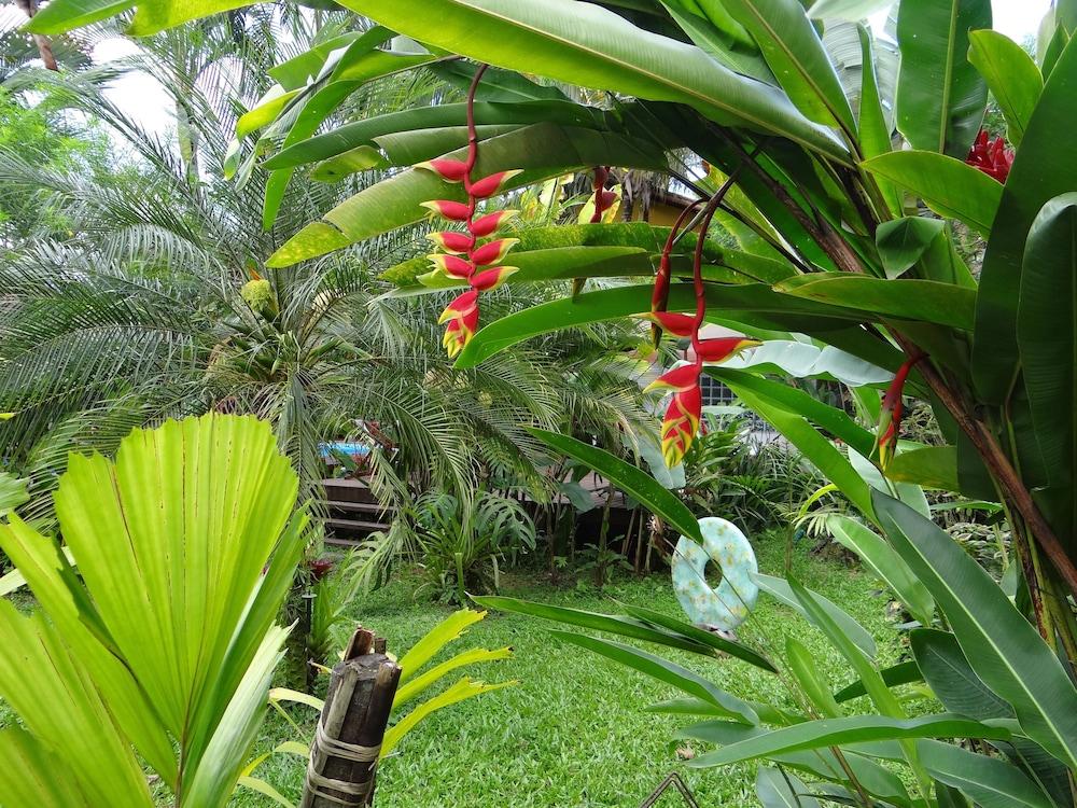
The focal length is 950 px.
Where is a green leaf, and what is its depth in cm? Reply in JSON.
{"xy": [638, 303], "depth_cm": 158.9}
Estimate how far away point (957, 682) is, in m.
1.611
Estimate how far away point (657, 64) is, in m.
1.237
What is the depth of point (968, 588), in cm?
141.7
